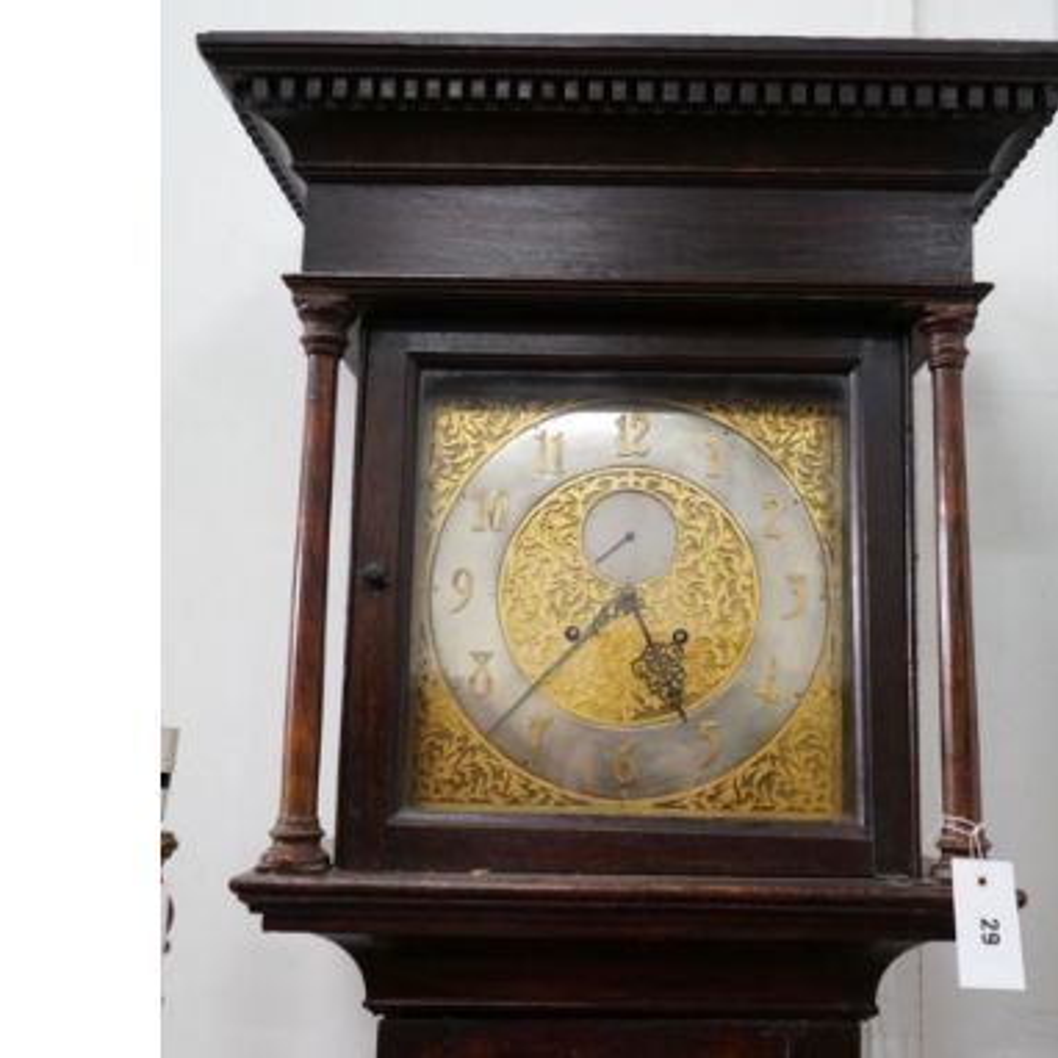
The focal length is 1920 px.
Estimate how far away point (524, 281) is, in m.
1.309
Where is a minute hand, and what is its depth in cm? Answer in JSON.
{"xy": [569, 652], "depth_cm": 130.7}
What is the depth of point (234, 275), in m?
1.640
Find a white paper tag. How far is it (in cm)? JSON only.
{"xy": [987, 923], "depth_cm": 122.8}
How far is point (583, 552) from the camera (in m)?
1.320
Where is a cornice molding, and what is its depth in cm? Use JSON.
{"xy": [649, 92], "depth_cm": 128.4}
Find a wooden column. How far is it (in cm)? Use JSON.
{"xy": [308, 585], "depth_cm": 128.7}
